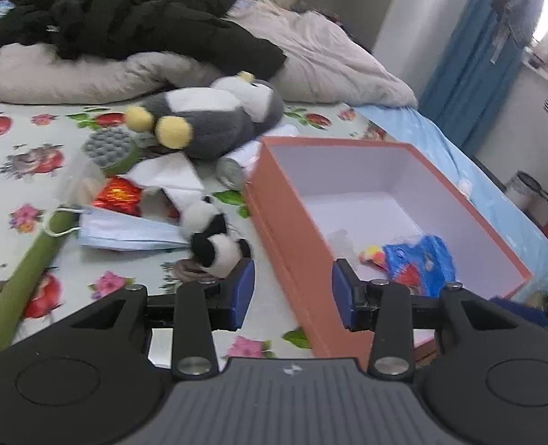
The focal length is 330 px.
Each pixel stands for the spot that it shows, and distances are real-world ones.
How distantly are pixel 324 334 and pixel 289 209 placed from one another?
0.508 ft

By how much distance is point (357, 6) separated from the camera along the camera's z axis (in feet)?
6.316

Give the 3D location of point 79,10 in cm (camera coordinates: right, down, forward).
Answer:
(-45.3, -45.8, 54.6)

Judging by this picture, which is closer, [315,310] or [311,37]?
[315,310]

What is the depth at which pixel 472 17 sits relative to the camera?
6.096 feet

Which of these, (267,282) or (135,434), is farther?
(267,282)

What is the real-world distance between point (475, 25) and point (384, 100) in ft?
5.869

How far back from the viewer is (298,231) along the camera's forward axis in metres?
0.390

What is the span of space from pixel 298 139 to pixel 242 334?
0.292 meters

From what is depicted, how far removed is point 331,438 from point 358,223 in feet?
1.787

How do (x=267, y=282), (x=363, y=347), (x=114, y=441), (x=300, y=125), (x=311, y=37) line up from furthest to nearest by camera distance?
(x=311, y=37), (x=300, y=125), (x=267, y=282), (x=363, y=347), (x=114, y=441)

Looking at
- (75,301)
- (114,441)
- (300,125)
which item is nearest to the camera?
(114,441)

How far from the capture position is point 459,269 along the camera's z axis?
1.685 ft

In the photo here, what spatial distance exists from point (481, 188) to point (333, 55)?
686 mm

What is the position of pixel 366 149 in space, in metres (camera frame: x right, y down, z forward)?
(0.160, -0.126, 0.558)

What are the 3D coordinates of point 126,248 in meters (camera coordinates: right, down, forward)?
(-0.188, 0.036, 0.397)

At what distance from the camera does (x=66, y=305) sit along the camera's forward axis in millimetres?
332

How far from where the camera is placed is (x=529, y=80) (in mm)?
1719

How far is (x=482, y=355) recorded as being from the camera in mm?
57

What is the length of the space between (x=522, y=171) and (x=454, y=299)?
8.270 feet

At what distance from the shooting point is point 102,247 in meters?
0.382

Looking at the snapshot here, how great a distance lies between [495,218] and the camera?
0.715 meters
